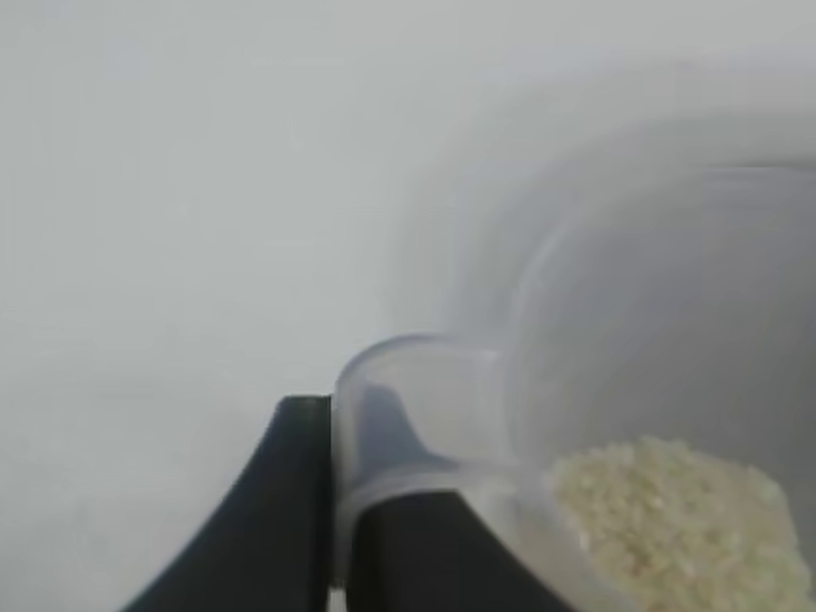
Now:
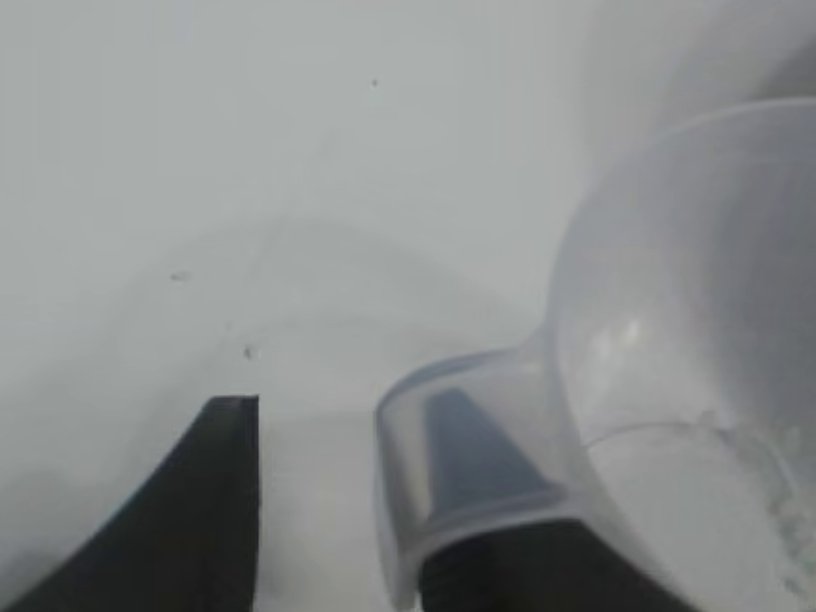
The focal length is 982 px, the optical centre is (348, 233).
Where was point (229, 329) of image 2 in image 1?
[82, 521]
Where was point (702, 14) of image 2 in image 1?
[498, 213]
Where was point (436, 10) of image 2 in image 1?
[276, 217]
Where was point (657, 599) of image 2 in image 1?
on the gripper
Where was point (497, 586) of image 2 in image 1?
on the gripper
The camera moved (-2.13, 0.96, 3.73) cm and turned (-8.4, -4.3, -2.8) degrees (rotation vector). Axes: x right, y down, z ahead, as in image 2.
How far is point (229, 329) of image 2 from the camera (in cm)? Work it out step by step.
Match in image 1: (82, 521)
Lens distortion: small
Corrected for the turn = (82, 521) rotated by (8.4, 4.3, 2.8) degrees = (157, 356)
Parallax in x = 157 − 229 = -72 px
Pixels from centre = 157 − 348 = -191 px
Depth = (focal length × move right − pixels from centre × move ahead) / parallax = (982 × (-2.13) − (-191) × 3.73) / (-72) = (-2091.66 − (-712.43)) / (-72) = -1379.23 / (-72) = 19.2 cm
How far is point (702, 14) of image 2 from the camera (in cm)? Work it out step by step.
Match in image 1: (498, 213)
Lens distortion: small
Corrected for the turn = (498, 213) rotated by (8.4, 4.3, 2.8) degrees = (582, 76)
Parallax in x = 582 − 702 = -120 px
Pixels from centre = 582 − 348 = 234 px
Depth = (focal length × move right − pixels from centre × move ahead) / parallax = (982 × (-2.13) − 234 × 3.73) / (-120) = (-2091.66 − 872.82) / (-120) = -2964.48 / (-120) = 24.7 cm
